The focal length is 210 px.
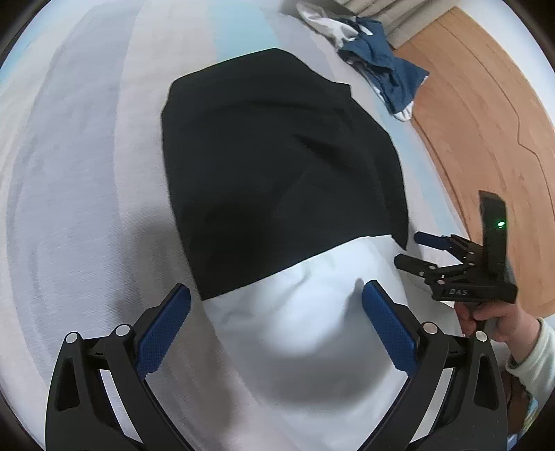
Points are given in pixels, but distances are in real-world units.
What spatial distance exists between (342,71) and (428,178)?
1.249ft

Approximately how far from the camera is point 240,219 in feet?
0.410

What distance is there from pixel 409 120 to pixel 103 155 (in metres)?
0.858

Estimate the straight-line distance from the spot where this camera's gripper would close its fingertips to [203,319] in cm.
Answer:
5.7

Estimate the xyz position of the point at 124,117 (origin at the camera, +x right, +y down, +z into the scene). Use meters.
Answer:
(-0.143, -0.106, 0.147)

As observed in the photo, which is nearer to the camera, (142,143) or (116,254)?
(116,254)

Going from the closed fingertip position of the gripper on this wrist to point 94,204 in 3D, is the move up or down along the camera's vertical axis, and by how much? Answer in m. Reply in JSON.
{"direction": "up", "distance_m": 0.053}

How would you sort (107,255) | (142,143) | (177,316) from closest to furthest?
(177,316) < (107,255) < (142,143)

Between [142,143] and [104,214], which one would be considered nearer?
[104,214]

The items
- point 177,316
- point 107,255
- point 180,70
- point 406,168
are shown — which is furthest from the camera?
point 406,168

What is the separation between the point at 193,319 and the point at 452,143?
2.751ft

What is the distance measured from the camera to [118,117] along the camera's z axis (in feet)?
0.474

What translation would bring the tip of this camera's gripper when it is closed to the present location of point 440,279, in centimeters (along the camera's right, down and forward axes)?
(16.0, 1.4, 3.2)

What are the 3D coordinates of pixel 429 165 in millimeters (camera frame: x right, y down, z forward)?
(499, -209, 551)

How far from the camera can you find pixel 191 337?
0.127 meters

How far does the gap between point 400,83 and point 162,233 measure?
0.761 m

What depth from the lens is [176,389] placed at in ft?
0.352

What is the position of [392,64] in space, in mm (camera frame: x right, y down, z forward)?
(330, -467, 409)

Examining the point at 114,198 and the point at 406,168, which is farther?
the point at 406,168

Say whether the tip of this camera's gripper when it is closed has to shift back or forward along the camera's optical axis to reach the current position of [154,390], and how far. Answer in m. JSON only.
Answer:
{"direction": "back", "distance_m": 0.032}

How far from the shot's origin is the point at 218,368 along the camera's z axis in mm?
128

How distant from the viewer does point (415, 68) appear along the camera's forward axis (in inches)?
18.47

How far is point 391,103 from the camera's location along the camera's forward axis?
0.484 meters

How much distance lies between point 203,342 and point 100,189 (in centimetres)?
13.4

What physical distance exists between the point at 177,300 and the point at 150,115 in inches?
6.89

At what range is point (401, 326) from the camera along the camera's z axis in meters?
0.071

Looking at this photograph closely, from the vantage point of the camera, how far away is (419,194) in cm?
42.3
